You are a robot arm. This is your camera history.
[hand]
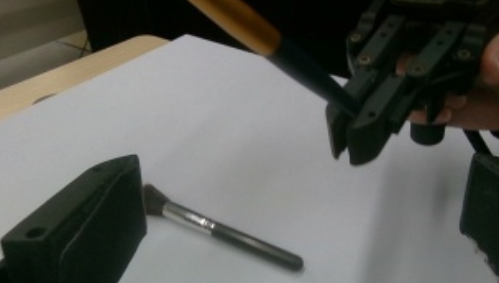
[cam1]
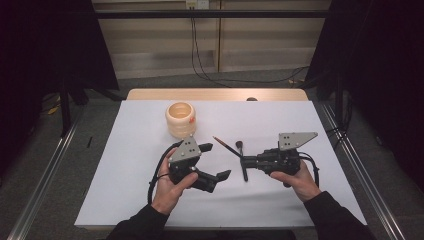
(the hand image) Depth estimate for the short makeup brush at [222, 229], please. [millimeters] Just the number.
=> 278
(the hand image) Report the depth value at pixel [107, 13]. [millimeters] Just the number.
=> 1386
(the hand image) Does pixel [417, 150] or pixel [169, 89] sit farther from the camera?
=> pixel [169, 89]
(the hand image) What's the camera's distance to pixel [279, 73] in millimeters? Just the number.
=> 525
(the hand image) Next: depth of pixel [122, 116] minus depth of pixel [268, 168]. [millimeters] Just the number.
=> 65
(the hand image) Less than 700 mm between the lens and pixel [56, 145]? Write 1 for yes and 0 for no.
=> 1
